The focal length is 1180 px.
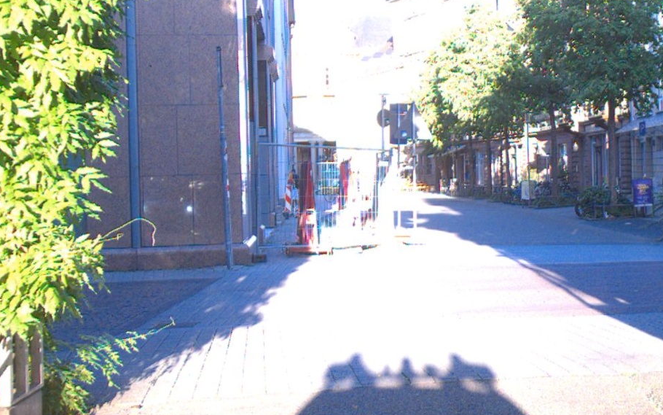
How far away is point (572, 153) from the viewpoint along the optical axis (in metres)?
75.3

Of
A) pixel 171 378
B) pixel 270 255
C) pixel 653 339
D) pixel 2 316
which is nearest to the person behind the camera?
pixel 2 316

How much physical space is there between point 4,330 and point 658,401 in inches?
155

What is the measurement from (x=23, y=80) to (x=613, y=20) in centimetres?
3659

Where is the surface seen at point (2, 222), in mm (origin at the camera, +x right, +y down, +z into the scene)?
(-1610, 68, 5939)

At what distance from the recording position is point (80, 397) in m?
7.40

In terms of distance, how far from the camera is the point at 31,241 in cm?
615

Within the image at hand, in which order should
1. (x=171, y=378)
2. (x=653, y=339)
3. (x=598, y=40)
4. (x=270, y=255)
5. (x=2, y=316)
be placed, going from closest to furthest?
(x=2, y=316) < (x=171, y=378) < (x=653, y=339) < (x=270, y=255) < (x=598, y=40)

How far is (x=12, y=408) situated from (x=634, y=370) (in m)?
4.17

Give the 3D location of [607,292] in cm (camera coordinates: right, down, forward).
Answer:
(344, 102, 1446)

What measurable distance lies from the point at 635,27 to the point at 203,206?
2285cm

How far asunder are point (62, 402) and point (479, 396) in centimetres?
258

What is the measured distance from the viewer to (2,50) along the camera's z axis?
5985mm

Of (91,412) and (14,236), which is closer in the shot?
(14,236)

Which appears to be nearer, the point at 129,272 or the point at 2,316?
the point at 2,316

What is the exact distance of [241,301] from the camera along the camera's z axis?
50.3 feet

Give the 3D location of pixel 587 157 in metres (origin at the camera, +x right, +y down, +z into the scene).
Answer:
(15.37, -2.86, 69.71)

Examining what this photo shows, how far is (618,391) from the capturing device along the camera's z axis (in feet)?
24.5

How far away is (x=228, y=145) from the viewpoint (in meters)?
20.4

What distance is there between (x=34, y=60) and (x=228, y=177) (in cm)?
1424

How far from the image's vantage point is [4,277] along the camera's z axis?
600 cm

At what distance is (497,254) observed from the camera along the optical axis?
895 inches

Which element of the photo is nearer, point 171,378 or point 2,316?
point 2,316
